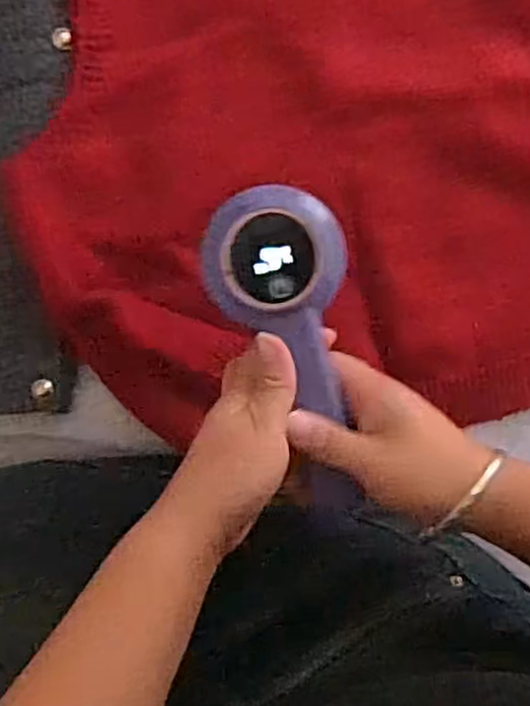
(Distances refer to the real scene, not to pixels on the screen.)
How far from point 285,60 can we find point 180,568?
36.5cm

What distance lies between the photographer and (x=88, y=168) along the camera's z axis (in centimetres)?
52.1

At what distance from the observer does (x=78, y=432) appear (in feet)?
1.748

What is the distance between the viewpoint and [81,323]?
52.3 cm

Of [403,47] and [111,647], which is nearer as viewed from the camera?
[111,647]

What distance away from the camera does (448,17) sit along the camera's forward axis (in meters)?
0.525

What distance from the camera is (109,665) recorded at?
0.323 meters

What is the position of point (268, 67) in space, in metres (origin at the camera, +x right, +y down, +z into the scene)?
(0.003, -0.205, 0.524)

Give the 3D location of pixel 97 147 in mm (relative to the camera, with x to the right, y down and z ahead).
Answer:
(-120, -147, 523)

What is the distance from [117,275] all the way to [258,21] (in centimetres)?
20.7

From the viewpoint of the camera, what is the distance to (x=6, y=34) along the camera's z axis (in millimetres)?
517

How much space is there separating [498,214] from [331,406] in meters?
0.235

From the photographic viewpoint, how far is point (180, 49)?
1.719ft

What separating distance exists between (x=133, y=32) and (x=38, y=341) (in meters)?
0.232

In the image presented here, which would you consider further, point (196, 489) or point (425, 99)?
point (425, 99)

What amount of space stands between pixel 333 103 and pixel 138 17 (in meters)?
0.153

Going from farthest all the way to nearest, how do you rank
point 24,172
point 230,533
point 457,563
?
point 24,172, point 457,563, point 230,533

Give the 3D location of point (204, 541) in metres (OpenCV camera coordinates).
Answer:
(-0.029, 0.091, 0.352)

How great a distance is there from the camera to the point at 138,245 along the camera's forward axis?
20.85 inches

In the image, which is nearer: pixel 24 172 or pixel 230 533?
pixel 230 533

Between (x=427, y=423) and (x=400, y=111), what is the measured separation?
261mm

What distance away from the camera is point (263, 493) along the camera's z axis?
36.9cm

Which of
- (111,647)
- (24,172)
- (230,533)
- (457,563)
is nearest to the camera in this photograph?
(111,647)
